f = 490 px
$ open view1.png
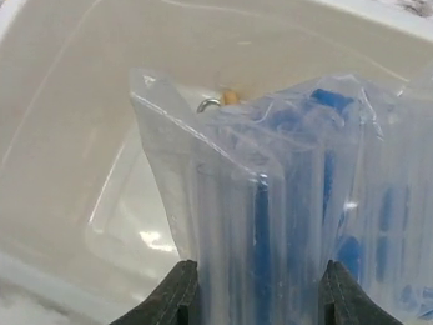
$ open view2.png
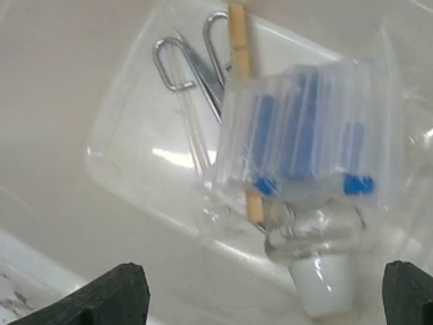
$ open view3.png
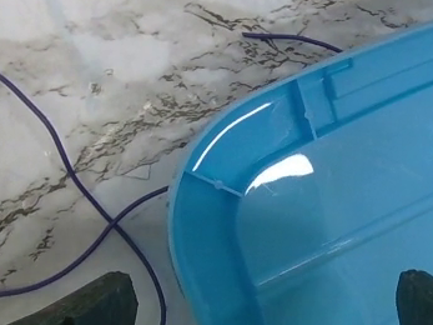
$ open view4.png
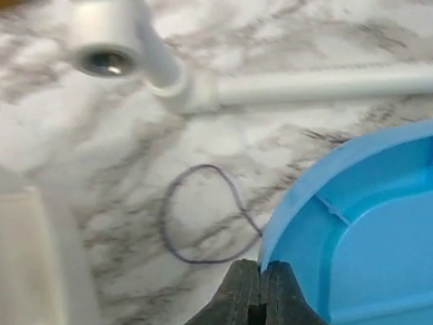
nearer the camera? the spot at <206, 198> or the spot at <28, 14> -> spot at <206, 198>
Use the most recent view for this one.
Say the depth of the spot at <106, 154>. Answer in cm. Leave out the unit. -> 42.5
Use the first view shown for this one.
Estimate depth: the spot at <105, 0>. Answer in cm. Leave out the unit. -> 38.9
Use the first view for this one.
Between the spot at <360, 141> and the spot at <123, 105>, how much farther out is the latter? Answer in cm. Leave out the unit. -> 31.1
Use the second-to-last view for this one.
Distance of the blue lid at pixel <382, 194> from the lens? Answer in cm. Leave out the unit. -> 17.5
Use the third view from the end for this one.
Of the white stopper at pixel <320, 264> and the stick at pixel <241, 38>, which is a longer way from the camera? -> stick
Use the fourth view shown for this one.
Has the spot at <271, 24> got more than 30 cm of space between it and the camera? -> Yes
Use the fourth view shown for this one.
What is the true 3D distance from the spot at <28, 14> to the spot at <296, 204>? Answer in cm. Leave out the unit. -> 41.8
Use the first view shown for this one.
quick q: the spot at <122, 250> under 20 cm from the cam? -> No
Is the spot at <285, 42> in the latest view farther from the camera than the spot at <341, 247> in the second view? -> Yes
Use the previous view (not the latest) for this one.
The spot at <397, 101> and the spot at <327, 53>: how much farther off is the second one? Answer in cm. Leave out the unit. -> 4.6
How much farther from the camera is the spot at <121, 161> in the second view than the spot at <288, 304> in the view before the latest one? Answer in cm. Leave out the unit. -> 27.7
